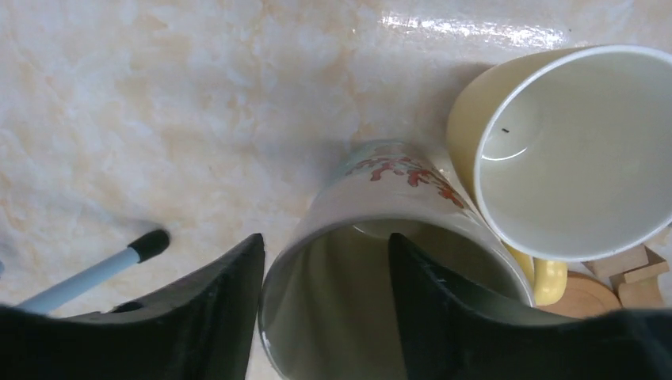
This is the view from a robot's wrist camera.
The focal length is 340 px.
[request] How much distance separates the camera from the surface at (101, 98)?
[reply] Around 23.9 cm
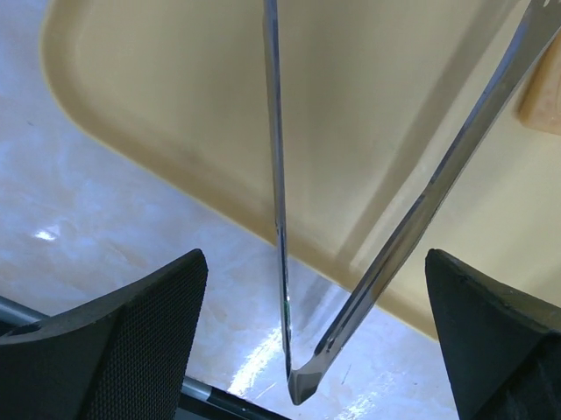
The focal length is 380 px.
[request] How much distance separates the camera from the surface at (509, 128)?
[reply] Around 16.9 cm
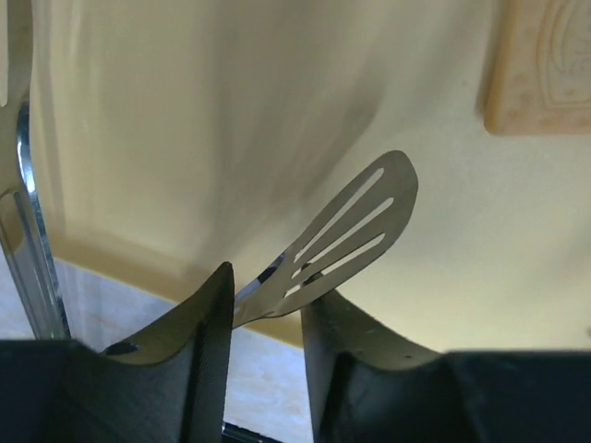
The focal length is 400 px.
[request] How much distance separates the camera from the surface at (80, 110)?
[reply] Around 13.8 cm
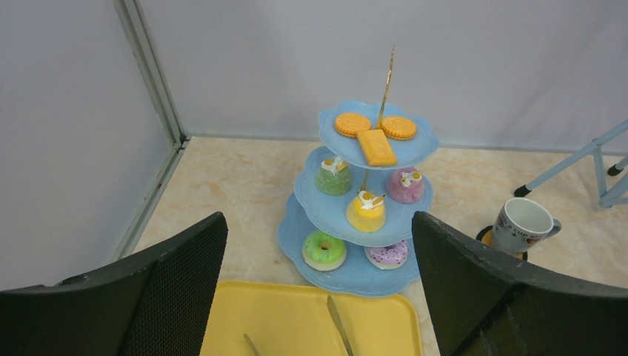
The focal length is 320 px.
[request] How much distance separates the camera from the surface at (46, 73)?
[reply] Around 42.2 cm
